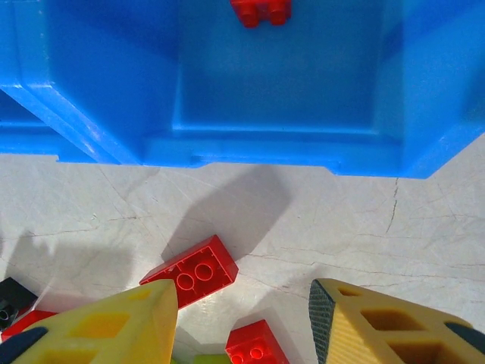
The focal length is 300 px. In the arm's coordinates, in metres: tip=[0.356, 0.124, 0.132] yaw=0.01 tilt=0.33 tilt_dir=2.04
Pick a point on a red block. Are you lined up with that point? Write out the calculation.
Red block: pixel (199, 271)
Where the gripper would land: (268, 205)
Error right in the image ~ -0.046 m
Error up in the image ~ -0.043 m
Image right, in the arm's axes = (cos(yaw), sin(yaw)) = (cos(0.01), sin(0.01)) = (1.000, 0.010)
Image up, in the arm's axes = (-sin(yaw), cos(yaw)) = (-0.010, 1.000)
Move = error right * image right + error up * image up = -0.046 * (1.000, 0.010) + (-0.043) * (-0.010, 1.000) = (-0.046, -0.043) m
New position = tip + move = (0.356, 0.124) + (-0.046, -0.043) = (0.310, 0.081) m
Distance to move = sqrt((-0.046)**2 + (-0.043)**2) = 0.063 m
Lined up (within 0.02 m)? 0.063 >= 0.02, so no
